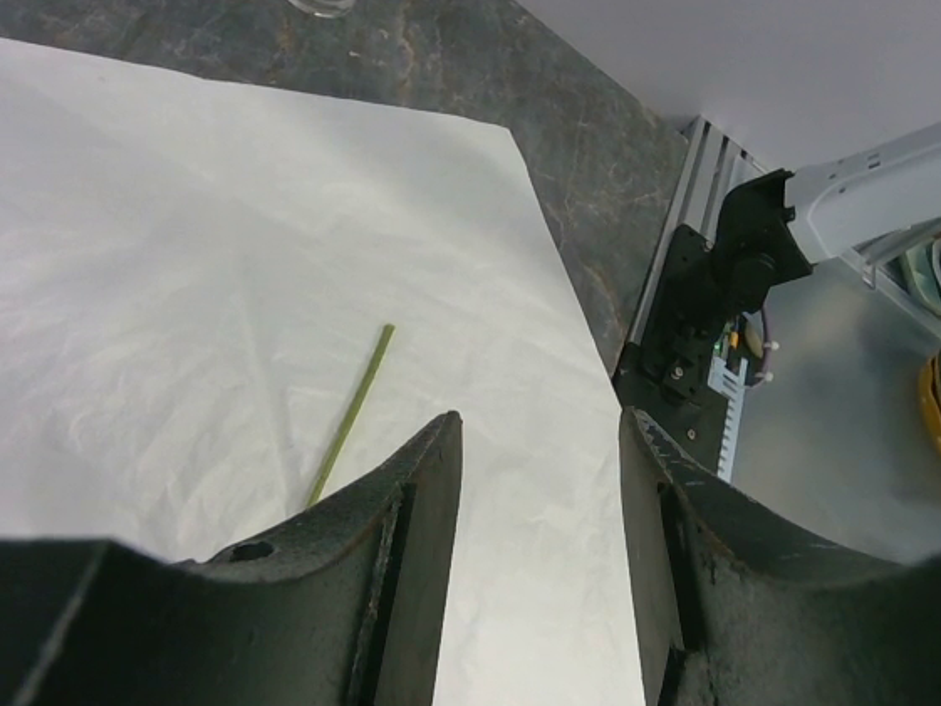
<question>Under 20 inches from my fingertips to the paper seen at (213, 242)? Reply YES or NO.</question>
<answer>YES</answer>
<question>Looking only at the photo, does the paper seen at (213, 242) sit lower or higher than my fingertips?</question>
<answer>higher</answer>
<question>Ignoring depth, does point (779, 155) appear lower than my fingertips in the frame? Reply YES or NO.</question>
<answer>NO</answer>
